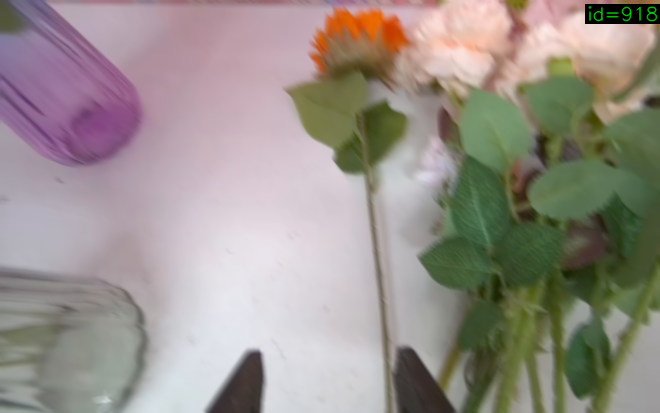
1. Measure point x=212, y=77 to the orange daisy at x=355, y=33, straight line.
7.2in
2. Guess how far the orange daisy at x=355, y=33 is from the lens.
10.8in
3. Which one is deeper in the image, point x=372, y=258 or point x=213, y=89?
point x=213, y=89
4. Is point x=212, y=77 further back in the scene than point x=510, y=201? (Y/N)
Y
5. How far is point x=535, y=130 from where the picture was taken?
7.8in
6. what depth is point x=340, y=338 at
9.2in
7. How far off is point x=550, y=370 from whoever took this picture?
8.4in
